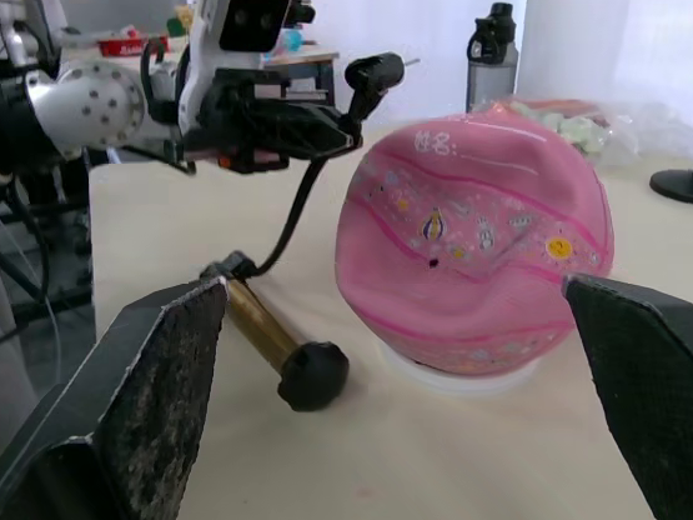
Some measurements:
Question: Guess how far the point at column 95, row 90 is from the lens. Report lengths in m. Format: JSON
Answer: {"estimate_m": 0.323}

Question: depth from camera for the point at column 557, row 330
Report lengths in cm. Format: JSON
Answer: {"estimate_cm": 25.8}

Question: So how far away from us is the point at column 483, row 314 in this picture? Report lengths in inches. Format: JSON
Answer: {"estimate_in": 9.8}

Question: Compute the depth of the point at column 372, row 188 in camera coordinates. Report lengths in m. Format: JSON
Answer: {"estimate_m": 0.339}

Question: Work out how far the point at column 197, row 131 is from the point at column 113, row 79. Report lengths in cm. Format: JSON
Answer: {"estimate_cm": 10.2}

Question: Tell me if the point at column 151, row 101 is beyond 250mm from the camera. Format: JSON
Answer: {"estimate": true}

